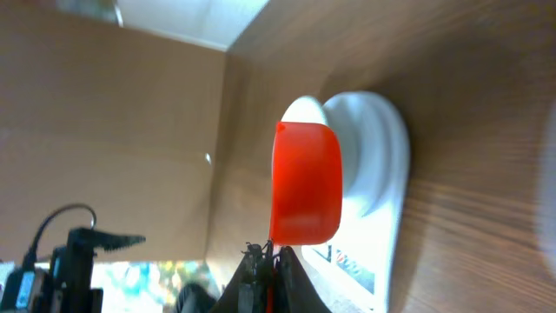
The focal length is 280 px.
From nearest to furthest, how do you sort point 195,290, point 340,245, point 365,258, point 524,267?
point 524,267
point 365,258
point 340,245
point 195,290

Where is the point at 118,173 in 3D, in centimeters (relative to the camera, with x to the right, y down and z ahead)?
(-54.3, 6.0, 97.1)

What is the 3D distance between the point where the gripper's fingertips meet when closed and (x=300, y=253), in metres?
0.367

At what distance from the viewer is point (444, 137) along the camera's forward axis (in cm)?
24.2

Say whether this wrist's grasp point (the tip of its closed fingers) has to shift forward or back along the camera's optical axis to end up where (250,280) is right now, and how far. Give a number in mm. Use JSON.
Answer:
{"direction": "back", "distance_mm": 27}

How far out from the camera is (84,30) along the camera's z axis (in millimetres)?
923

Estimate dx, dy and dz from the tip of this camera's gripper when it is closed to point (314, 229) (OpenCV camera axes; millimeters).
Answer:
(14, -9, 6)

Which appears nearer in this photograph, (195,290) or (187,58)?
(187,58)

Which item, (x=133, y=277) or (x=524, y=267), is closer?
(x=524, y=267)

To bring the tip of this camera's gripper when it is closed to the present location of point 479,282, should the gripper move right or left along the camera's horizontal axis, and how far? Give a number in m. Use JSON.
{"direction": "right", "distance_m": 0.150}

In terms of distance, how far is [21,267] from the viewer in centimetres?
29.1

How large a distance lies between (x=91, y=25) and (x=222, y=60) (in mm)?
443

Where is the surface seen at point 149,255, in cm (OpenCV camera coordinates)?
(-45.5, 35.8, 101.5)

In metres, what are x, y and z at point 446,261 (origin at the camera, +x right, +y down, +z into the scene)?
(0.140, 0.086, 0.228)

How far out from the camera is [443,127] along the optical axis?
0.801 ft

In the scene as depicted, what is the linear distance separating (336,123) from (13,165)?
1.062m

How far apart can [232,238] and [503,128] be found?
2.260 feet

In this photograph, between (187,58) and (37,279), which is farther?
(187,58)

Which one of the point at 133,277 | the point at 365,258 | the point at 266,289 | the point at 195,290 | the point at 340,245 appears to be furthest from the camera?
the point at 133,277

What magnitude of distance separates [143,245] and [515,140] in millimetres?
1086

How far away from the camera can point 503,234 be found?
0.194 m

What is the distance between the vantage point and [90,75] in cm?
93.4

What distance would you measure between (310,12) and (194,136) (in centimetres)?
69.6

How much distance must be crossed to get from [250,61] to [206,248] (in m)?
0.704

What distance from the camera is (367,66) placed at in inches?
13.52

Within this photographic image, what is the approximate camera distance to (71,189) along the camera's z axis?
922 mm

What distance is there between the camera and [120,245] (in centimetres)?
37.8
